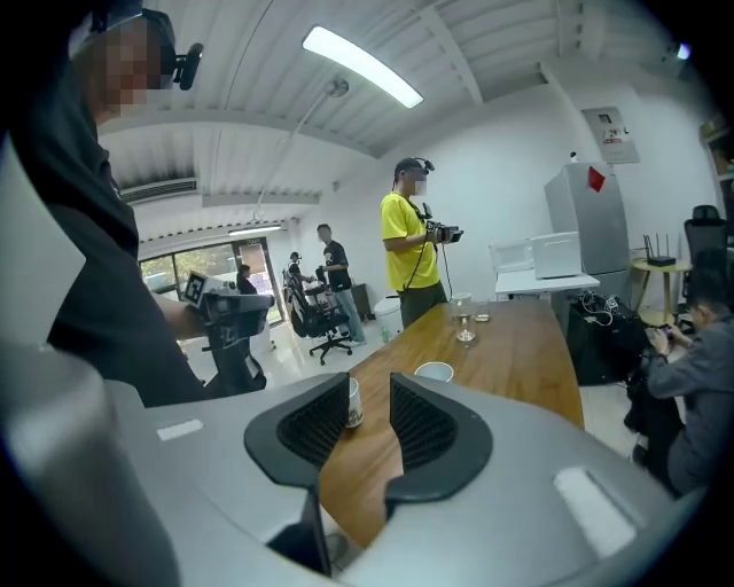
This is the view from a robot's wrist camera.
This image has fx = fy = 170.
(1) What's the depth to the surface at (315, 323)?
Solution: 2.07 metres
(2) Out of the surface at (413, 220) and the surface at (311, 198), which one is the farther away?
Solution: the surface at (311, 198)
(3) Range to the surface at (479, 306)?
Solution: 0.77 metres
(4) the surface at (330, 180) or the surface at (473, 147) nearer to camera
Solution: the surface at (473, 147)
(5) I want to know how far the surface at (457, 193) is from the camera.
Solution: 1.84 metres
